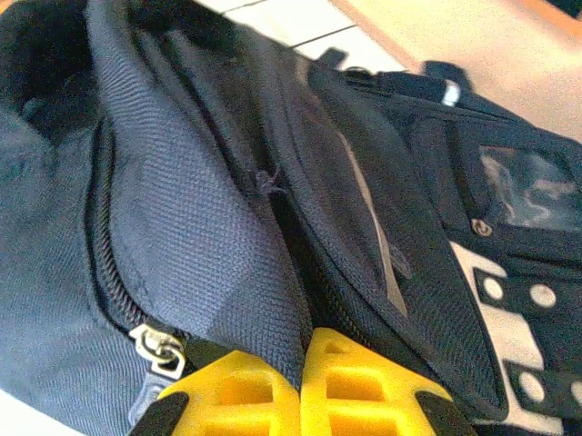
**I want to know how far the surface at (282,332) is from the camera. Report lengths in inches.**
Approximately 2.8 inches

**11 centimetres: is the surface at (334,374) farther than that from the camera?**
Nope

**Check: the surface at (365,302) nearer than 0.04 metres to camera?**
Nope

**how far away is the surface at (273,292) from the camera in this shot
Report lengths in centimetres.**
Approximately 7.2 centimetres

